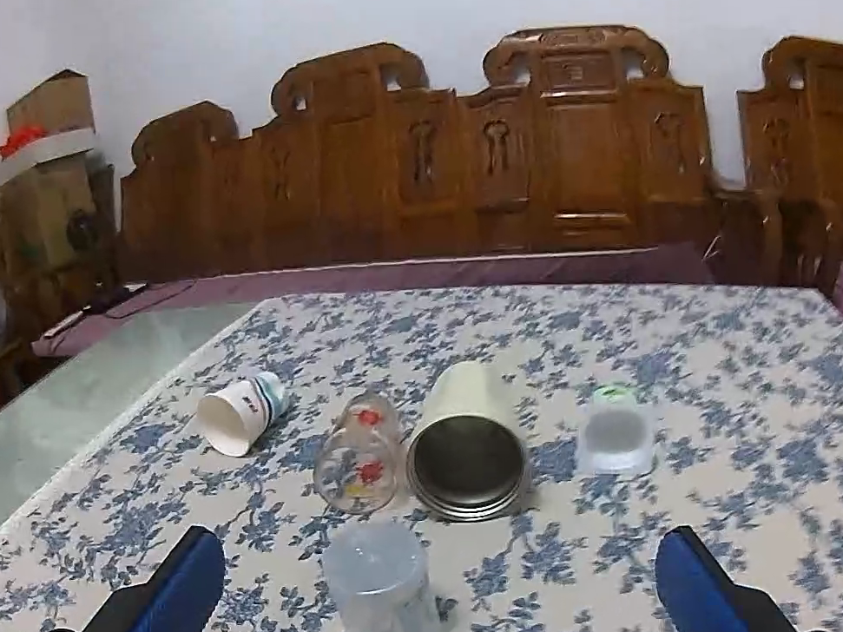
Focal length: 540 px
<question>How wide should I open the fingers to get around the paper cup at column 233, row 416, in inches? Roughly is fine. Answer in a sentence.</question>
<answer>The paper cup at column 233, row 416 has a width of 2 inches.</answer>
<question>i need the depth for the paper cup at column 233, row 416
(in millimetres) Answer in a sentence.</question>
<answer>The depth of the paper cup at column 233, row 416 is 495 millimetres.</answer>
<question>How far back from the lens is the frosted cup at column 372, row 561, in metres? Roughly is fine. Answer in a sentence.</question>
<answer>The camera sees the frosted cup at column 372, row 561 at a depth of 0.27 metres.</answer>
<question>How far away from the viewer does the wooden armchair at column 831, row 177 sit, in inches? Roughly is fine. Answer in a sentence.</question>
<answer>Seen from the camera, the wooden armchair at column 831, row 177 lies at a depth of 44 inches.</answer>
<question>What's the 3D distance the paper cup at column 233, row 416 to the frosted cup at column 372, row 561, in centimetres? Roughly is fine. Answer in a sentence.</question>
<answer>The vector from the paper cup at column 233, row 416 to the frosted cup at column 372, row 561 has a length of 29 centimetres.</answer>
